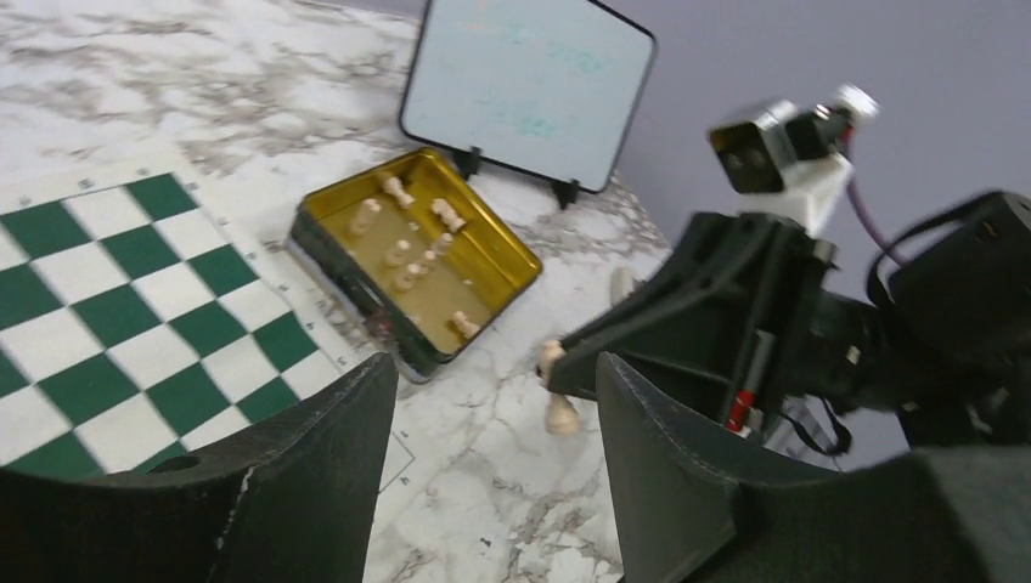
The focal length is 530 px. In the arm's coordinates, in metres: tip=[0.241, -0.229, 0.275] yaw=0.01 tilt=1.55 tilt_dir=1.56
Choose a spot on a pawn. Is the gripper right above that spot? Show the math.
Pawn: pixel (370, 207)
Where the gripper would land: (278, 554)
Gap right in the image ≈ -0.005 m, ignoring height (the point only appears right of the landing spot because of the viewpoint)
Gap up in the image ≈ 0.268 m
Image right, in the arm's axes = (cos(yaw), sin(yaw)) = (cos(0.01), sin(0.01)) = (1.000, 0.010)
Image up, in the arm's axes = (-sin(yaw), cos(yaw)) = (-0.010, 1.000)
Move = gap right × image right + gap up × image up = -0.005 × (1.000, 0.010) + 0.268 × (-0.010, 1.000) = (-0.008, 0.268) m
New position = tip + move = (0.241, -0.229) + (-0.008, 0.268) = (0.233, 0.039) m
Length of the move = √((-0.008)² + 0.268²) = 0.268 m
Lined up (within 0.02 m)? 0.268 ≥ 0.02, so no
